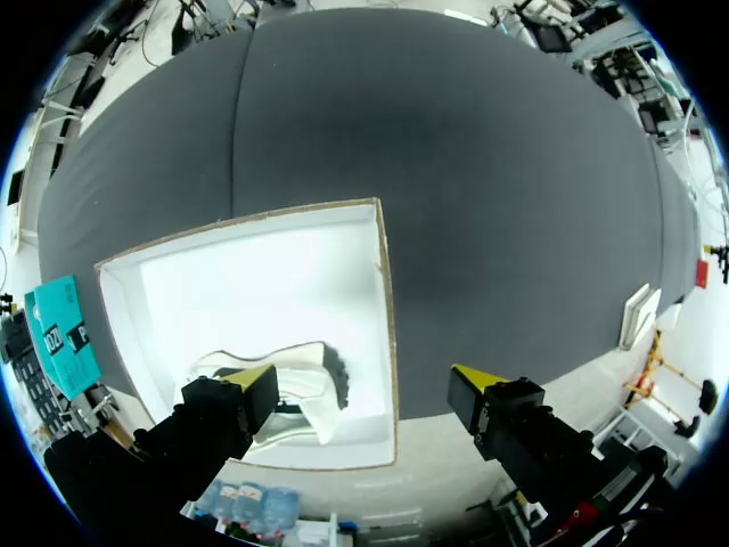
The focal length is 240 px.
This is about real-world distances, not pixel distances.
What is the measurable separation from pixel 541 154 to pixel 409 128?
0.219m

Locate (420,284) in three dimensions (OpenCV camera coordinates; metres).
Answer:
(0.068, 0.006, 0.288)

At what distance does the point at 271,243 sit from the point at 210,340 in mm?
175

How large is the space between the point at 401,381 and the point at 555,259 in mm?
305

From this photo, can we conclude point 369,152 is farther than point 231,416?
Yes

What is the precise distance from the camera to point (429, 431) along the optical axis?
342 millimetres

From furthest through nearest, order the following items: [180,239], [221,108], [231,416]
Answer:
[221,108] > [180,239] > [231,416]

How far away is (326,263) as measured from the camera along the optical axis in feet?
0.908

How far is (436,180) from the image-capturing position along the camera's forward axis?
0.265 metres

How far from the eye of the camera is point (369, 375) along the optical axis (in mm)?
305

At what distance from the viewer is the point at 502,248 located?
0.932 feet

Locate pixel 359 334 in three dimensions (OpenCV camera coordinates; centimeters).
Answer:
(-0.7, 6.8, 29.4)

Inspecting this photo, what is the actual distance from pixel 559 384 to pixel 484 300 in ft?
1.042

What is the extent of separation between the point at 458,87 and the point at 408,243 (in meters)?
0.244

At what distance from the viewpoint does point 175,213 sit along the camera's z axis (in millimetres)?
253

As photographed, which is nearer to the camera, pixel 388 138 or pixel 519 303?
pixel 388 138

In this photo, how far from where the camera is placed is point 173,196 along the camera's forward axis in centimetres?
24.8

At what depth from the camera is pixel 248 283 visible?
0.277 metres

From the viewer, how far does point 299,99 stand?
0.235 metres

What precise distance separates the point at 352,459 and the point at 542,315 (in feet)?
1.152

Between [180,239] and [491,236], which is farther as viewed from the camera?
[491,236]

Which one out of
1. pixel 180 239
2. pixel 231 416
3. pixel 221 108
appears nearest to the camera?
pixel 231 416

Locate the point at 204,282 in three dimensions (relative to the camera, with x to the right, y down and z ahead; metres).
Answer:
(-0.217, 0.003, 0.274)
